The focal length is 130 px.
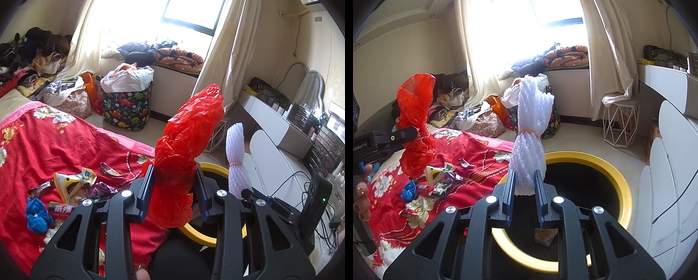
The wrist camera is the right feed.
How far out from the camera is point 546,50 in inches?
50.70

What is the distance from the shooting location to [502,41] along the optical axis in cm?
163.4

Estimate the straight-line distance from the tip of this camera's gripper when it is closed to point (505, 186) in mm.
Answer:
37

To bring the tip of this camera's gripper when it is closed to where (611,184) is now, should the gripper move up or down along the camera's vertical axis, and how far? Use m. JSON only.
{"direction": "down", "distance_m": 0.053}

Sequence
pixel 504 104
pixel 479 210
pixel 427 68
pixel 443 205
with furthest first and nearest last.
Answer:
pixel 427 68, pixel 504 104, pixel 443 205, pixel 479 210

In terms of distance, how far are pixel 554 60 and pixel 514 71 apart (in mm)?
571

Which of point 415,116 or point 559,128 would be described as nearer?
point 415,116

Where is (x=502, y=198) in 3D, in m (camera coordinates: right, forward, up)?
(-0.015, 0.082, -0.038)

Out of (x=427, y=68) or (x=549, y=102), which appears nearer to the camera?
(x=549, y=102)

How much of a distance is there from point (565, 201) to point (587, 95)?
1.387 meters

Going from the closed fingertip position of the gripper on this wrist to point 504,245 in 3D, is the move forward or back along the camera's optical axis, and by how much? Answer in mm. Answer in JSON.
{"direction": "forward", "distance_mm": 21}

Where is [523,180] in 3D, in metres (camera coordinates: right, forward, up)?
(-0.001, 0.116, -0.035)

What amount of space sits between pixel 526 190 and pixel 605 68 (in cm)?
121.3

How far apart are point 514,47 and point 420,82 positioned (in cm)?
197.6

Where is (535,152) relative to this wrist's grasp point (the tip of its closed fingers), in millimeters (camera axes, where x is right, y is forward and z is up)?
(10, 4, 26)

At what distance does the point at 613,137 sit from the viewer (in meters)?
0.967

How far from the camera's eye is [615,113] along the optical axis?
0.855 m

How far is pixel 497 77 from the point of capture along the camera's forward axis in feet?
5.433

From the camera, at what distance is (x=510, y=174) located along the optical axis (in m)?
0.111

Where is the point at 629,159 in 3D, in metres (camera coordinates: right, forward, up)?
(0.847, 0.816, -0.149)

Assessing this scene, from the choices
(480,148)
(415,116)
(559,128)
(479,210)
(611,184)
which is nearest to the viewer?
(479,210)

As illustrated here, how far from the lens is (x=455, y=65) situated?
2082mm

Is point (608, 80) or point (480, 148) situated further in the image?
point (608, 80)

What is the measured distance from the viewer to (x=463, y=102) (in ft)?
5.548

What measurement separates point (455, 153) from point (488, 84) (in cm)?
154.5

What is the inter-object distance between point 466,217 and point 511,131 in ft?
5.374

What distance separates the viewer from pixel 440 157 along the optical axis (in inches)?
16.97
